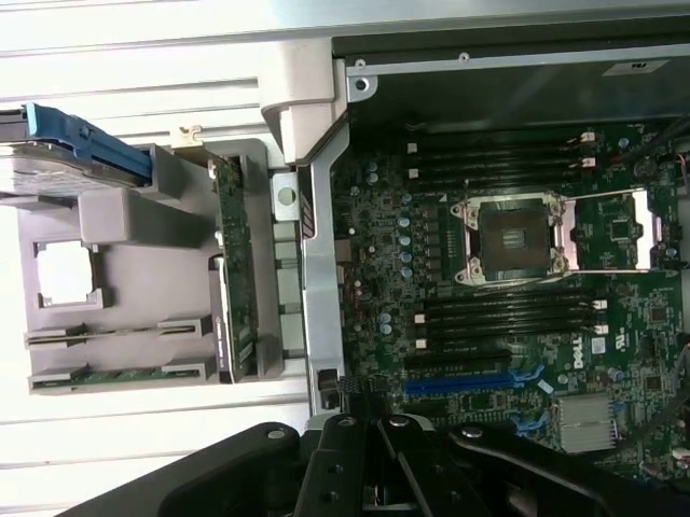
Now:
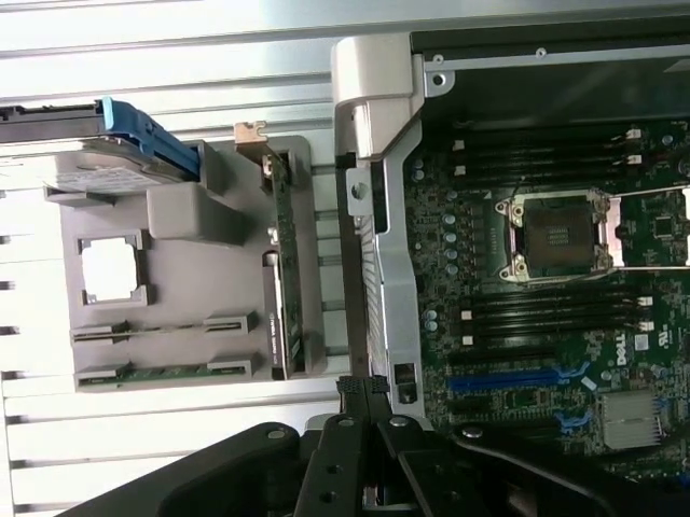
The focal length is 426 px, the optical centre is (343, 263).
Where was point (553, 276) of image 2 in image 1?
[509, 279]
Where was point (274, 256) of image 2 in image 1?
[220, 260]
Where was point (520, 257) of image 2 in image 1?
[475, 260]
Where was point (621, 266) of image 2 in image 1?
[576, 269]
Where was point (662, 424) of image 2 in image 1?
[618, 428]
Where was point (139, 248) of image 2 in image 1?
[95, 251]
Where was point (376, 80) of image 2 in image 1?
[297, 85]
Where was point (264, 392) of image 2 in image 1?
[219, 395]
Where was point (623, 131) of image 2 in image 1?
[578, 134]
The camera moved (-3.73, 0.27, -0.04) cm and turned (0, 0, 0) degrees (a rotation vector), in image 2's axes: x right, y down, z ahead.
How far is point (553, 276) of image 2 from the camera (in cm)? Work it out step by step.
Match in image 1: (509, 279)
Lens distortion: small
Without the rotation = (509, 279) rotated by (0, 0, 0) degrees = (509, 279)
Parallax in x = 509 - 553 = -44 px
Pixels from centre = 509 - 343 = 166 px
Depth = (focal length * move right - pixels from centre * move ahead) / parallax = (426 * (-3.73) - 166 * (-0.04)) / (-44) = (-1588.98 - (-6.64)) / (-44) = -1582.34 / (-44) = 36.0 cm
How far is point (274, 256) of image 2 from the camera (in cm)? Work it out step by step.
Match in image 1: (220, 260)
Lens distortion: small
Without the rotation = (220, 260) rotated by (0, 0, 0) degrees = (220, 260)
Parallax in x = 220 - 274 = -54 px
Pixels from centre = 220 - 343 = -123 px
Depth = (focal length * move right - pixels from centre * move ahead) / parallax = (426 * (-3.73) - (-123) * (-0.04)) / (-54) = (-1588.98 - 4.92) / (-54) = -1593.9 / (-54) = 29.5 cm
